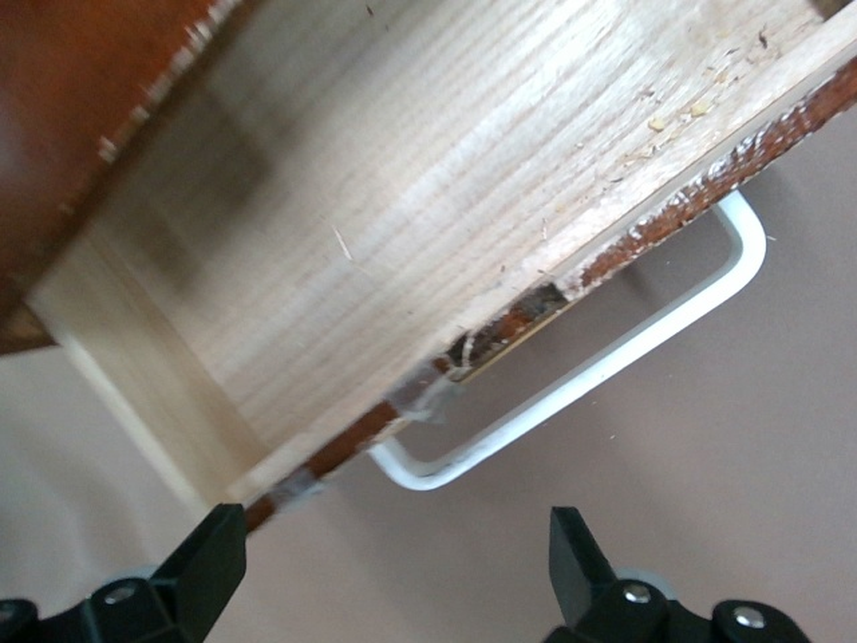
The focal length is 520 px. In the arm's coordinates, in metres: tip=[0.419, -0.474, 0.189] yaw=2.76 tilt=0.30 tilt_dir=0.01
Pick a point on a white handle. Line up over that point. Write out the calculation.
White handle: at (421, 476)
Going straight down, the gripper lands at: (447, 446)
Offset right in the image ≈ -0.008 m
Offset up in the image ≈ -0.009 m
Image right, in the arm's axes = (cos(yaw), sin(yaw)) = (cos(2.76), sin(2.76)) = (-0.928, 0.372)
Image up, in the arm's axes = (-sin(yaw), cos(yaw)) = (-0.372, -0.928)
Move = offset right × image right + offset up × image up = -0.008 × (-0.928, 0.372) + (-0.009) × (-0.372, -0.928) = (0.011, 0.005) m
Target = tip + move = (0.419, -0.474) + (0.011, 0.005) = (0.430, -0.469) m
Distance to move = √(0.011² + 0.005²) = 0.012 m
Lined up before the move (within 0.02 m)? 0.012 < 0.02, so yes
